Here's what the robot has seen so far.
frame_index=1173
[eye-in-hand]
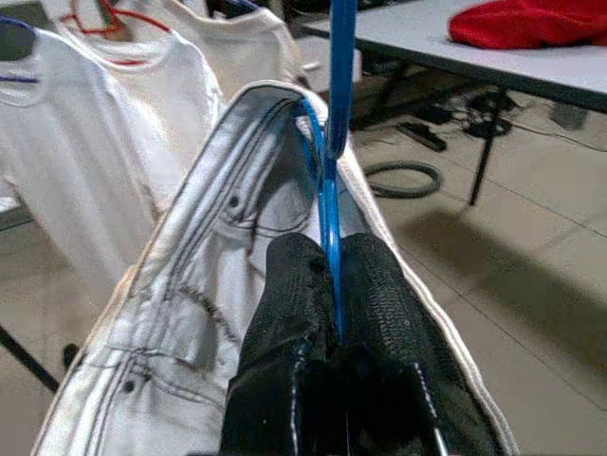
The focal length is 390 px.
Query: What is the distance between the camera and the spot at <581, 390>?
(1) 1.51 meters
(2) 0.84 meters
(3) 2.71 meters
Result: 2
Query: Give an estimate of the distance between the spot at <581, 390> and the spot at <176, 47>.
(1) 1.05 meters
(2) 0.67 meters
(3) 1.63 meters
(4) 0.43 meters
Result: 1
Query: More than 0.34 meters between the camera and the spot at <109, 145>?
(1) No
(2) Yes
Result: 2
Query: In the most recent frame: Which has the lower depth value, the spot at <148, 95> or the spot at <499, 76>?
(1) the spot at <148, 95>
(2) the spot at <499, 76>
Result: 2
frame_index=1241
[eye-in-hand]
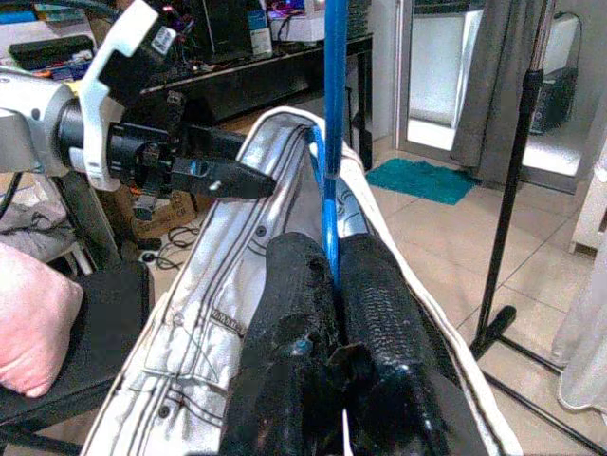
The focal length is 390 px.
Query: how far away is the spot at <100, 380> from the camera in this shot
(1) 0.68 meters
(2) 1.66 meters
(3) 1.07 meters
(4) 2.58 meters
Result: 1
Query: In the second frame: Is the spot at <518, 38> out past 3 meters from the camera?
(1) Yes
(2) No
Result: 2
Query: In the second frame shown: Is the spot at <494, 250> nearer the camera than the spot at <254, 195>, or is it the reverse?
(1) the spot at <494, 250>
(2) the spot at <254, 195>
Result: 2
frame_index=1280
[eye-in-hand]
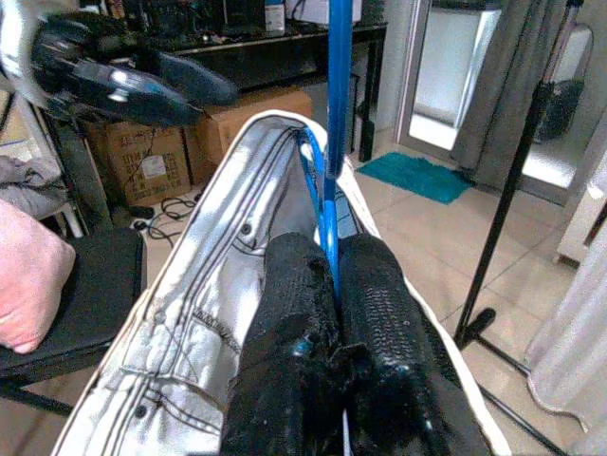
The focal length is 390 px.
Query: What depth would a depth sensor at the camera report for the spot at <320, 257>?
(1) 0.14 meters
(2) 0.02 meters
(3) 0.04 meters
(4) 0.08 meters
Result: 4
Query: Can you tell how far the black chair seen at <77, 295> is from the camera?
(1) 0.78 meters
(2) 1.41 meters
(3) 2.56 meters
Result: 1
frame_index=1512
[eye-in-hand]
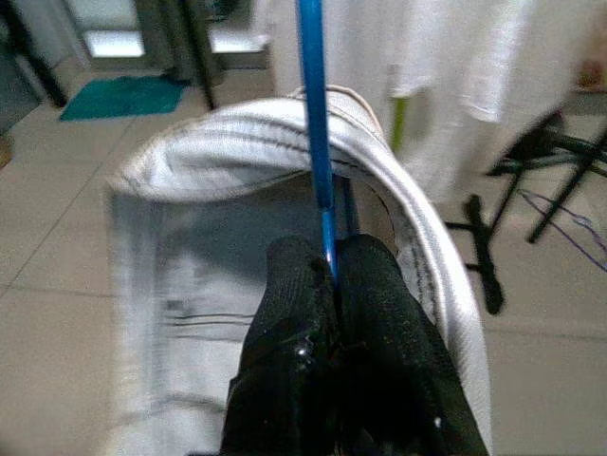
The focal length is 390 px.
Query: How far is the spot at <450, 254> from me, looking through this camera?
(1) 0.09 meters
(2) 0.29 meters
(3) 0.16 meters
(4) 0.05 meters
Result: 1
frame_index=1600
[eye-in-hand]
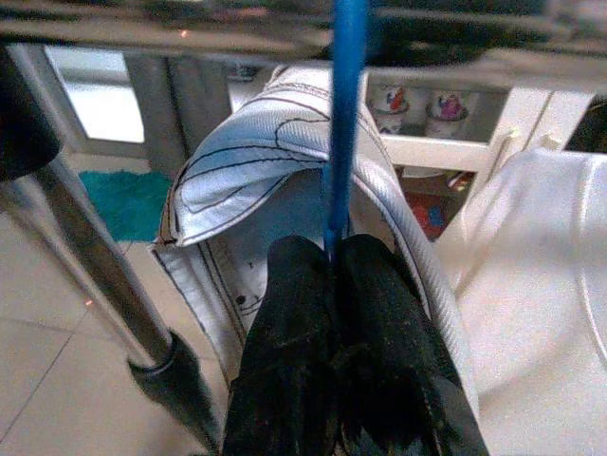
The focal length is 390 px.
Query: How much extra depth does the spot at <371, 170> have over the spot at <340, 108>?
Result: 0.03 meters
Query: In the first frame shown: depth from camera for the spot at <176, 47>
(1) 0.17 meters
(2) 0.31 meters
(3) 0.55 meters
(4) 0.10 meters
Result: 3
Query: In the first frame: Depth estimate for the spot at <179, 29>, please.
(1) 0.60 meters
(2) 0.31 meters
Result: 1
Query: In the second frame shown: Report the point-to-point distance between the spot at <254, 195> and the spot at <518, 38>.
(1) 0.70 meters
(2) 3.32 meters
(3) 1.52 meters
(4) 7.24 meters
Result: 3
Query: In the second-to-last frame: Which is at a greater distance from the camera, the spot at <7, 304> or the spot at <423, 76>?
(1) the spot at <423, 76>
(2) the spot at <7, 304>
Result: 2
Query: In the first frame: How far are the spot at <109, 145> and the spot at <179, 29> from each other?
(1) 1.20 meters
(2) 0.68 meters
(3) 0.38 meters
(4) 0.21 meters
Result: 4
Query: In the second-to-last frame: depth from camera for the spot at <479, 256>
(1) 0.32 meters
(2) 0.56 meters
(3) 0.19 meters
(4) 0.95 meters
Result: 4
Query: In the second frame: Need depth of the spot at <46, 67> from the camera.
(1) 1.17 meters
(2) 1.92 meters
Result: 1
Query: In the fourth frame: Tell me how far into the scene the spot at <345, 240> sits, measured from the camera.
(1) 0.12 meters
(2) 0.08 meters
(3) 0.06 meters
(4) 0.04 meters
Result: 2
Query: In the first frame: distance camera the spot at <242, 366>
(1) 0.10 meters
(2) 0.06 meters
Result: 2
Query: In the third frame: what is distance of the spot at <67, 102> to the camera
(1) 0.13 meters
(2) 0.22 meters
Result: 2
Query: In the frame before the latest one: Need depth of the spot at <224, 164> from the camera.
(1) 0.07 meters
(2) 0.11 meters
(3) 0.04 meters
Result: 2
